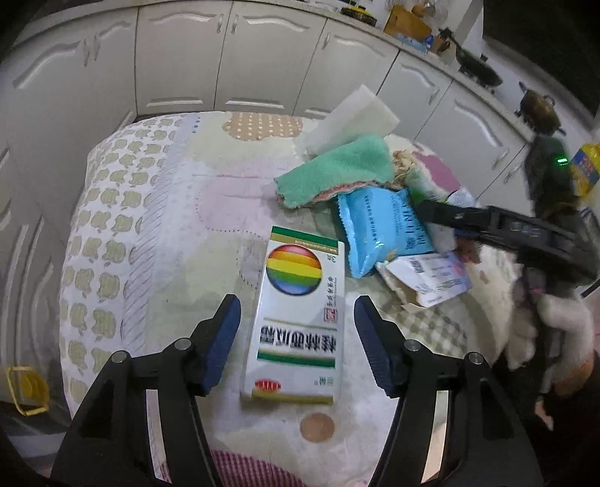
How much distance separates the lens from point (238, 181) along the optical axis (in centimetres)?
20.1

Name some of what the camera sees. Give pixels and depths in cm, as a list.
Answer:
- quilted cloth (158, 210): 16.1 cm
- white foam block (353, 116): 19.0 cm

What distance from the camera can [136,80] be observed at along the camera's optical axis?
2.411 ft

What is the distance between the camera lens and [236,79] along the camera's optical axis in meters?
0.939

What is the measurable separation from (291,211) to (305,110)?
4.179ft

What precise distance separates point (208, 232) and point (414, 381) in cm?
15.9

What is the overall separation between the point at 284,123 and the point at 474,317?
33.5 centimetres

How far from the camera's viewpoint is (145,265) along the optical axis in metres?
0.135

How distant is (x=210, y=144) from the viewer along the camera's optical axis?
21.9cm

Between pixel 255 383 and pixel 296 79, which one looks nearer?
pixel 255 383

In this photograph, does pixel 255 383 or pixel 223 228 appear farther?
pixel 223 228

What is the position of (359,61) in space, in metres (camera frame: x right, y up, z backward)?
(0.344, 1.014, -0.941)

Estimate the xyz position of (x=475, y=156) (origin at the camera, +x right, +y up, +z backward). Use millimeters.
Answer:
(698, 351, -656)

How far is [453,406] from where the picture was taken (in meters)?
0.052

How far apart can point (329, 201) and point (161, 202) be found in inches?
5.95

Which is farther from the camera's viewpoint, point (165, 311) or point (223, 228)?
point (223, 228)

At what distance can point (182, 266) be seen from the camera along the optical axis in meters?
0.145

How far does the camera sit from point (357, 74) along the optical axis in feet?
3.347
